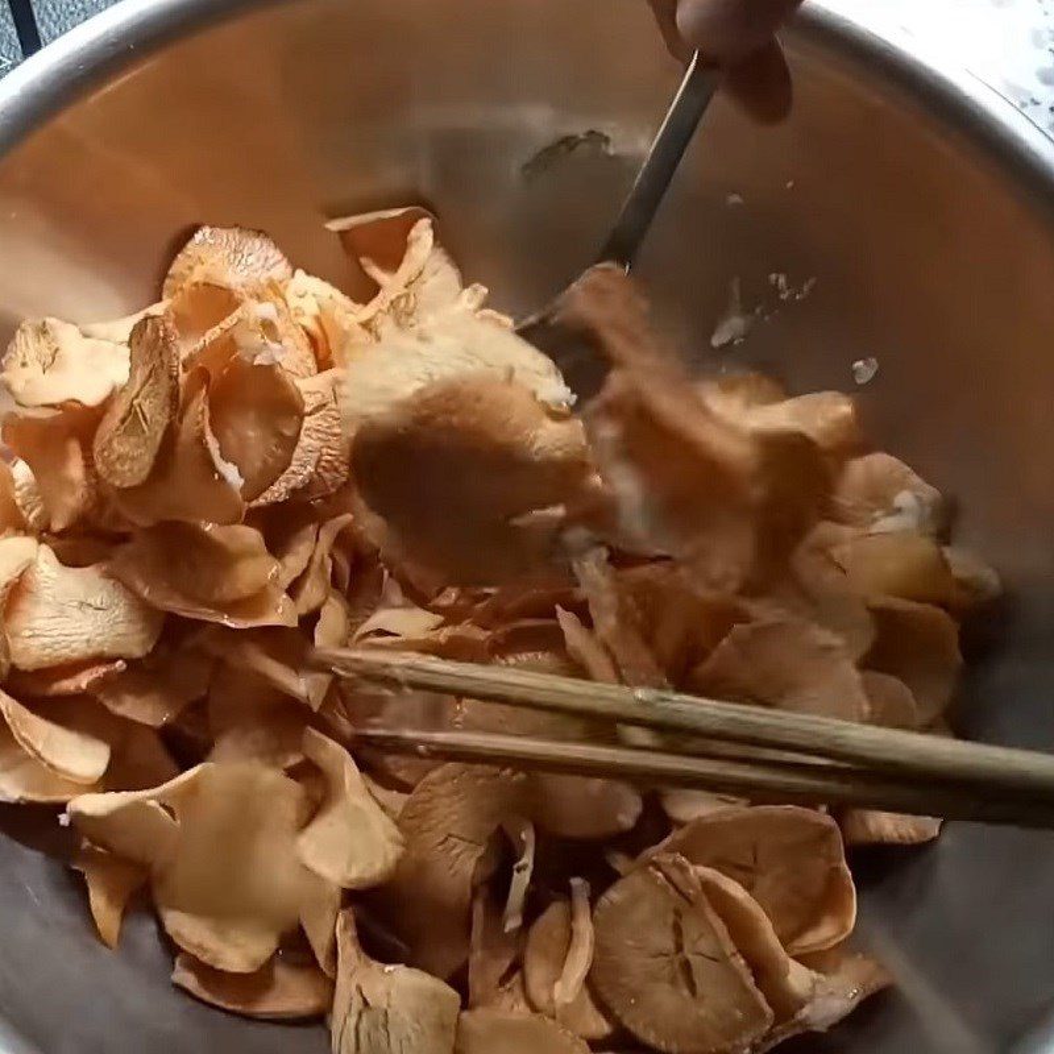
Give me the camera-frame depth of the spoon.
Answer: Measured from the camera, the spoon is 0.64 m away.
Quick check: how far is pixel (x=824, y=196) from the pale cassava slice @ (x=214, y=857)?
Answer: Straight-line distance, pixel (x=824, y=196) to the pale cassava slice @ (x=214, y=857): 0.27 m.
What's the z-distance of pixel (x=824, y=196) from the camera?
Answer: The camera sees pixel (x=824, y=196) at a depth of 0.63 m.
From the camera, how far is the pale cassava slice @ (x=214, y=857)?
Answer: The distance from the camera to the pale cassava slice @ (x=214, y=857) comes out to 0.58 m.
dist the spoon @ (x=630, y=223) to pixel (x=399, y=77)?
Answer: The spoon @ (x=630, y=223) and pixel (x=399, y=77) sit about 0.09 m from each other.
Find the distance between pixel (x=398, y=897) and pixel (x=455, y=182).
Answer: A straight line from pixel (x=398, y=897) to pixel (x=455, y=182) would be 0.23 m long.
